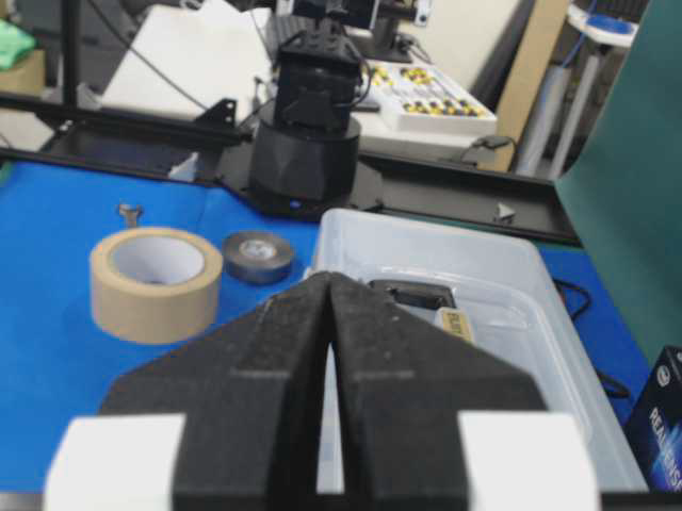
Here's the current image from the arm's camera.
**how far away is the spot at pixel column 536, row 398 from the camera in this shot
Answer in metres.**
The estimated depth of the spot at pixel column 536, row 398 from the camera is 0.082 m.

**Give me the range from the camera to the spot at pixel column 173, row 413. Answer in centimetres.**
The distance from the camera to the spot at pixel column 173, row 413 is 8.0 cm.

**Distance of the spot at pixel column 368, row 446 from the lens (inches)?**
The z-distance from the camera to the spot at pixel column 368, row 446 is 3.1 in.

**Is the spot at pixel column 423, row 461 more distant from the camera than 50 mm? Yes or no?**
yes

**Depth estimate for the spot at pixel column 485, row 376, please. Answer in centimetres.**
From the viewpoint of this photo, the spot at pixel column 485, row 376 is 8.8 cm away.

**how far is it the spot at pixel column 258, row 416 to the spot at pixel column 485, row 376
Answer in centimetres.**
As the crow flies, the spot at pixel column 258, row 416 to the spot at pixel column 485, row 376 is 2.9 cm.

